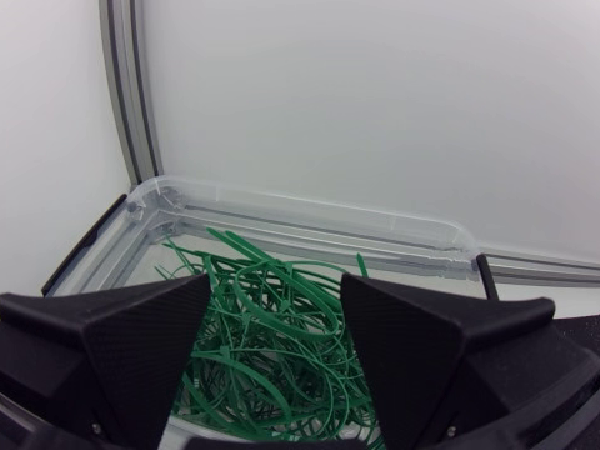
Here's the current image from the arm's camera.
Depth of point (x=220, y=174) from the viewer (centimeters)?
39.4 cm
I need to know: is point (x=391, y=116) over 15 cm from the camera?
yes
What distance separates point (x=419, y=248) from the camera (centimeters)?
39.6 cm
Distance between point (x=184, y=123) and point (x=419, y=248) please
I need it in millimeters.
380 mm
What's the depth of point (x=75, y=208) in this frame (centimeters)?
26.1 cm
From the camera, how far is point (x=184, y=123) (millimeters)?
343 mm
